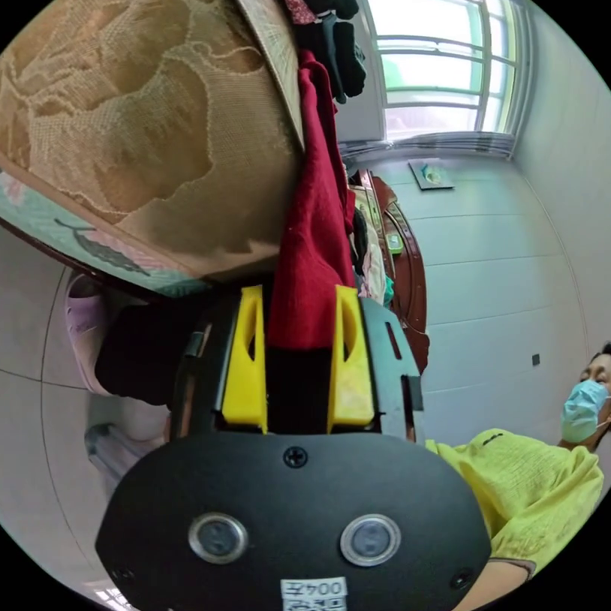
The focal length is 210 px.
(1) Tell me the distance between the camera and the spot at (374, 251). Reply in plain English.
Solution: From where the picture was taken, the spot at (374, 251) is about 1.44 m away.
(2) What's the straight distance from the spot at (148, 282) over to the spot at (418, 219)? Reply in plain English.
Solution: distance from the spot at (148, 282) to the spot at (418, 219) is roughly 3.23 m
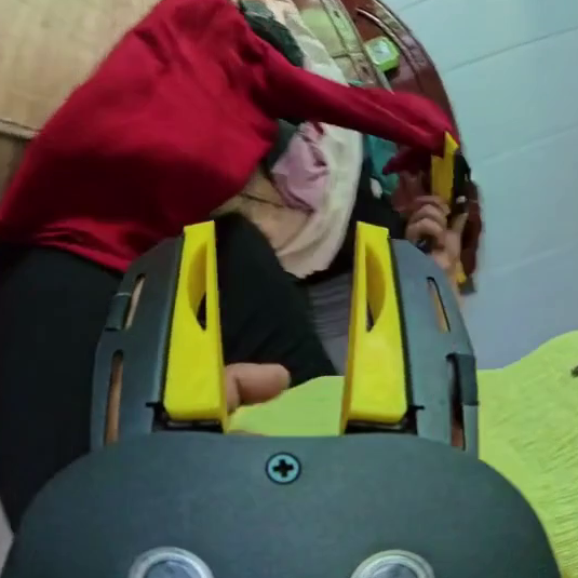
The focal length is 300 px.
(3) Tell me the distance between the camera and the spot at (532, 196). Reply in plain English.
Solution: From where the picture was taken, the spot at (532, 196) is about 1.76 m away.
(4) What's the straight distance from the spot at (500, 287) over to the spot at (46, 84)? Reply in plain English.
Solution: distance from the spot at (500, 287) to the spot at (46, 84) is roughly 2.64 m
